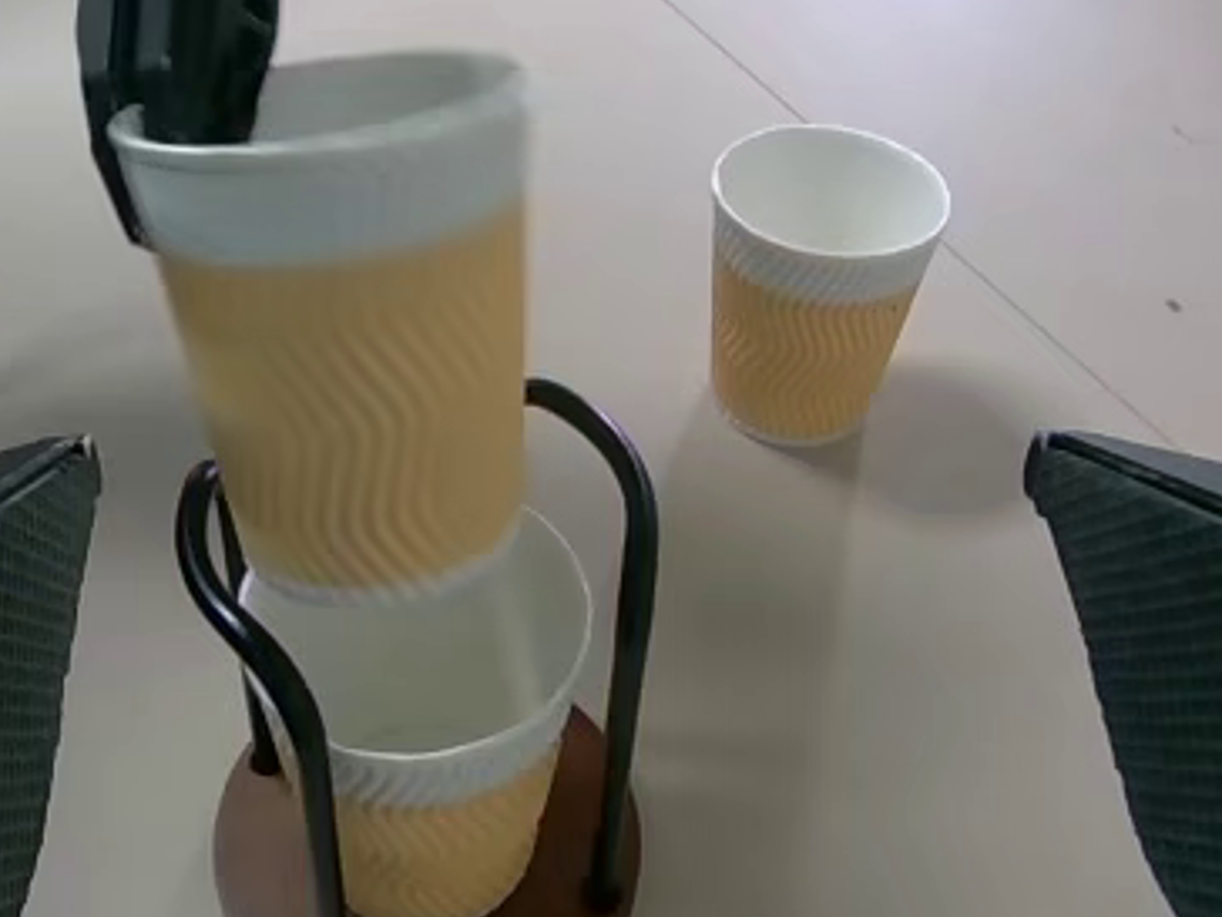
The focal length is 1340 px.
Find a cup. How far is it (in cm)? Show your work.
Location: (830, 220)
Endpoints: (830, 129), (830, 438)
Size in the image = 438 - 129 = 309 px
Real size ≈ 9.8 cm
Depth = focal length × real size / size in the image = 1340 × 9.8 / 309 = 42.5 cm
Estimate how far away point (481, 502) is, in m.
0.24
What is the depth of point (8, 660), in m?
0.08
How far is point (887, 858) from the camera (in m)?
0.32
